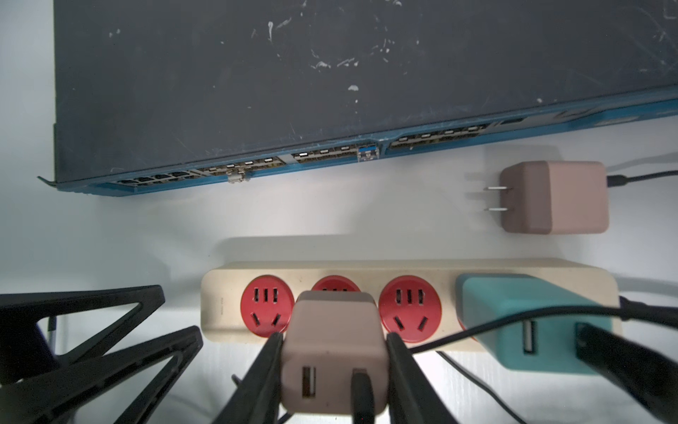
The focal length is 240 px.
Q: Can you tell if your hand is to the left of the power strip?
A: Yes
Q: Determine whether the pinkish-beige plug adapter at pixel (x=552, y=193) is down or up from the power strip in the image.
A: up
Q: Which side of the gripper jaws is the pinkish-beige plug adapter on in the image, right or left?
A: right
